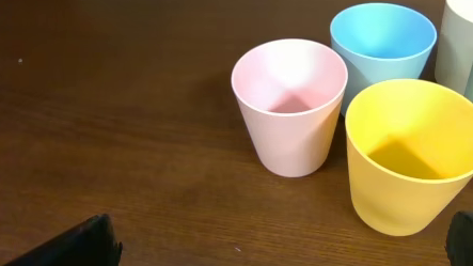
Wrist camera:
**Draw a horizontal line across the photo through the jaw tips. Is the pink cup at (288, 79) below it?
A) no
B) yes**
A

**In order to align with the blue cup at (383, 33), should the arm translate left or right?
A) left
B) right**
B

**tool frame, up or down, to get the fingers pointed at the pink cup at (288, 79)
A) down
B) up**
A

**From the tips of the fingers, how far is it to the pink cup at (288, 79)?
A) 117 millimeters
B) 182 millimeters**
B

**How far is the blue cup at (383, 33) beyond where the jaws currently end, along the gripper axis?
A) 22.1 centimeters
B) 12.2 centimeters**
A

